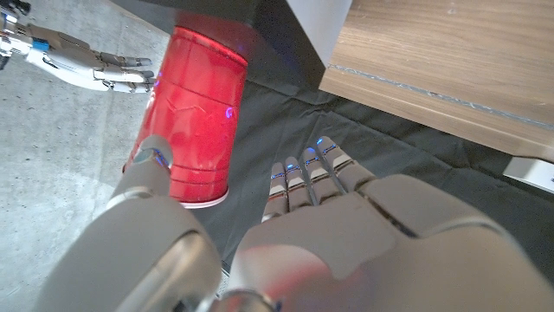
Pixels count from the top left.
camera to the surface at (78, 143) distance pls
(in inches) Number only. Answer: 32.4
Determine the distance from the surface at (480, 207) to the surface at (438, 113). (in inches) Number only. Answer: 12.9
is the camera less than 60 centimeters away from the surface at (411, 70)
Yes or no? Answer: yes
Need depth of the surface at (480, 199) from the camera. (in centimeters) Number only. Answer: 51.6
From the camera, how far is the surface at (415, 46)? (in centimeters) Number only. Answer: 20.5
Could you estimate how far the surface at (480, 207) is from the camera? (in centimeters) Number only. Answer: 51.8
